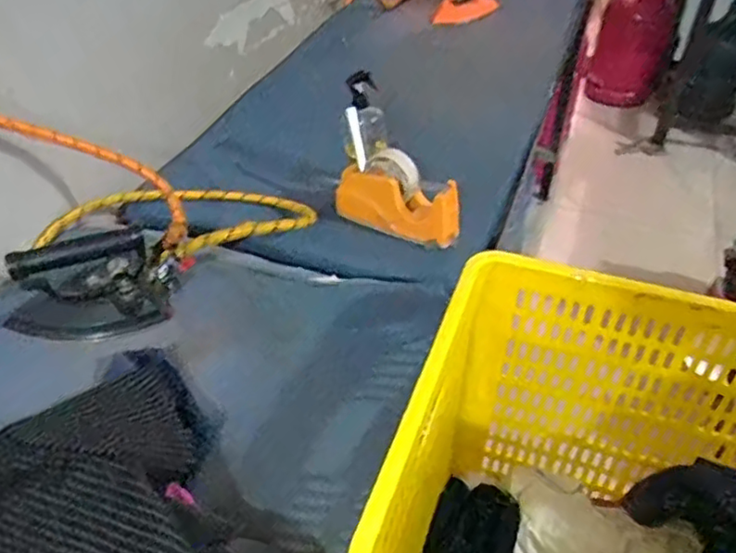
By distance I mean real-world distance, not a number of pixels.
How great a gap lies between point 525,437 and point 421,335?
0.931 feet

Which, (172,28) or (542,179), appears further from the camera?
(542,179)

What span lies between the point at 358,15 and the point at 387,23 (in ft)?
0.267

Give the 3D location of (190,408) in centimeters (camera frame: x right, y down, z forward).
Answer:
(-19.2, 14.3, 70.7)

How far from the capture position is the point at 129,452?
0.631 m

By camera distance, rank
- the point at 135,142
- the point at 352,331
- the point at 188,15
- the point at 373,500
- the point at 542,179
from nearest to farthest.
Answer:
the point at 373,500 < the point at 352,331 < the point at 188,15 < the point at 135,142 < the point at 542,179

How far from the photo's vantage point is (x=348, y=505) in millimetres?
630

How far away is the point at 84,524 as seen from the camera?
56.2cm

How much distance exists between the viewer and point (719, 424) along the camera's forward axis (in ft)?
2.598

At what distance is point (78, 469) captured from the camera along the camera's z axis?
613mm

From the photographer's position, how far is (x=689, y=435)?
81.7 centimetres

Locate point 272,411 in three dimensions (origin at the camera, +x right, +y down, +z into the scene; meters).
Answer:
(-0.104, 0.147, 0.710)

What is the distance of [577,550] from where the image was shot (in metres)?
0.864

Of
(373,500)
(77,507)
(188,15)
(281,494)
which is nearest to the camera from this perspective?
(373,500)

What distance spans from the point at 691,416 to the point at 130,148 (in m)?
1.196

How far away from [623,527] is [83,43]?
128.5 centimetres

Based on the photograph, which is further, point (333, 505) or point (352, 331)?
point (352, 331)

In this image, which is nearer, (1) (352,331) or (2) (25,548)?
(2) (25,548)

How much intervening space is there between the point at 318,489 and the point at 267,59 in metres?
1.040

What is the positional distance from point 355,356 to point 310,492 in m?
0.181

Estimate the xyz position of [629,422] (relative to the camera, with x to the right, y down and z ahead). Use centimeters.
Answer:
(33.6, 18.7, 83.7)

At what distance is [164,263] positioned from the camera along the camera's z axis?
2.794 feet

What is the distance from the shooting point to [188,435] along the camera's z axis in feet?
2.179
